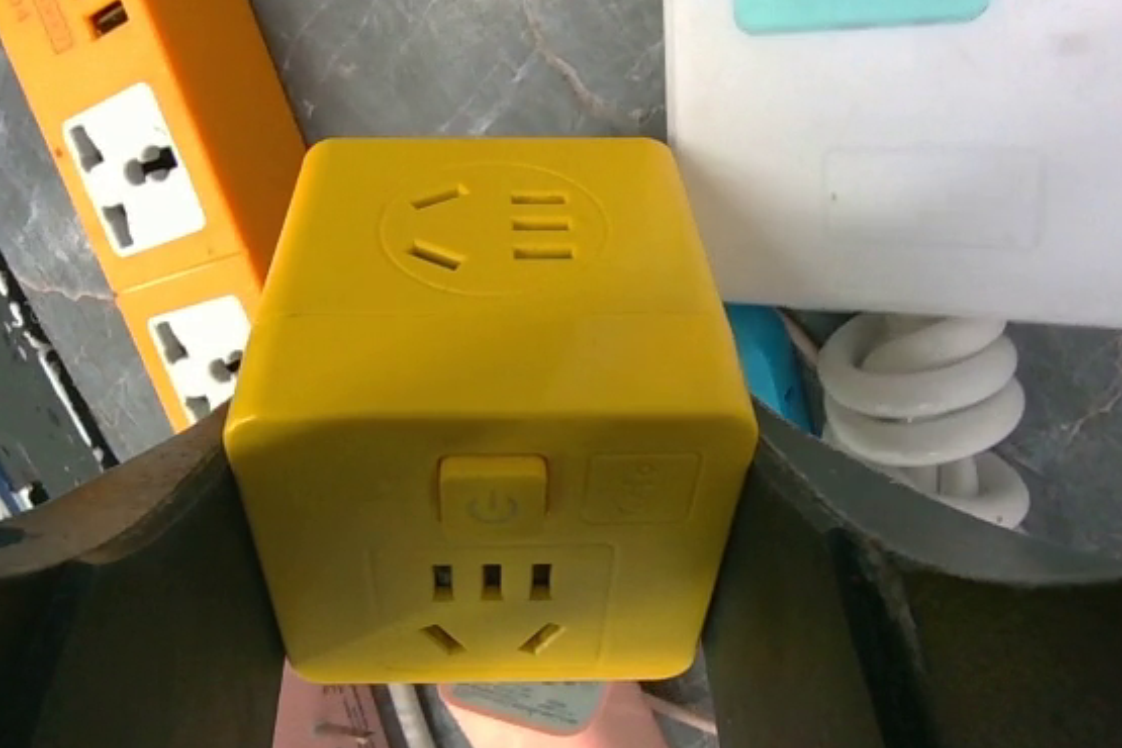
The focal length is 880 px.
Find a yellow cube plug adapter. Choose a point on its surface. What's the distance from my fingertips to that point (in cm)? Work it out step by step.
Where the fingertips would meet: at (495, 374), depth ≈ 15.0 cm
Yellow cube plug adapter: at (492, 397), depth ≈ 9.4 cm
Forward = object depth - fingertip depth = 9.4 - 15.0 = -5.6 cm
Right of the fingertips ≈ 0.0 cm
Down from the fingertips ≈ -0.4 cm
Distance = √(forward² + right² + down²) = √((-5.6)² + 0.0² + (-0.4)²) = 5.6 cm
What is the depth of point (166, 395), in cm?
21.7
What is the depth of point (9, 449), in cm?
31.3
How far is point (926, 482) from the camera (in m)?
0.15
